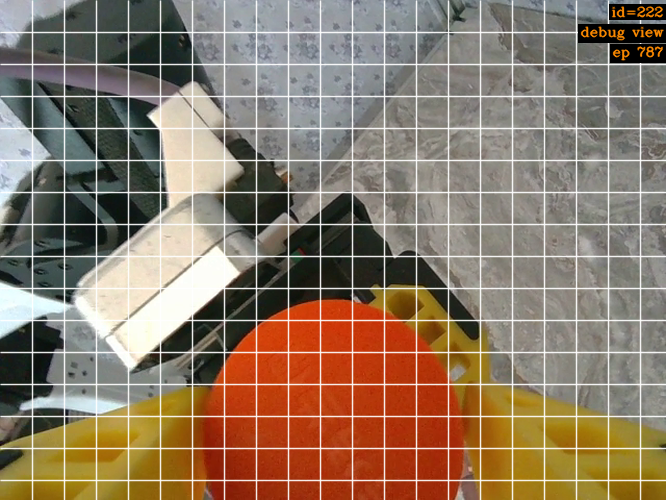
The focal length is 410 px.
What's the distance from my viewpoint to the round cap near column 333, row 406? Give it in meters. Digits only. 0.077
